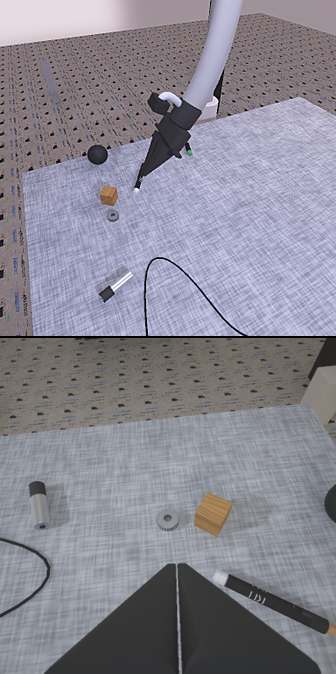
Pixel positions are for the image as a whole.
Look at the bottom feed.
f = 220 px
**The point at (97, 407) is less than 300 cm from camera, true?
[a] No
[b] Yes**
b

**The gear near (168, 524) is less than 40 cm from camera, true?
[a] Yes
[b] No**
a

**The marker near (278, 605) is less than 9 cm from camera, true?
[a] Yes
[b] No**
b

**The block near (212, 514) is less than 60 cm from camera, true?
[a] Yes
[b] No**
a

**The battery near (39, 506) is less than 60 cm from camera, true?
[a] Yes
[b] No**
a

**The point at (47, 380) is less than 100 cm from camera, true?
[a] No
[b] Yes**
a

